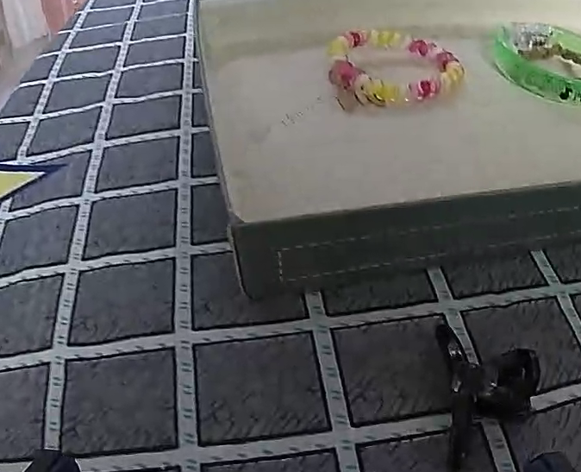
Which is the more faraway one, point 386,129 or point 521,362? Return JSON. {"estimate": "point 386,129"}
Need depth of point 284,229 from the camera. Report lengths in cm. Return JSON. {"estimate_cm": 15.1}
Check whether the distance from the camera to point 49,242 exceeds 30 cm. Return JSON. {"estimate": false}
What's the front-to-back distance from point 298,248 to point 7,202, relative to the camera? Report lengths in cm. Return JSON. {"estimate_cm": 6.4}
Estimate the distance between the camera and point 204,211. Report lengths in cm. Return JSON. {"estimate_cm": 20.5}
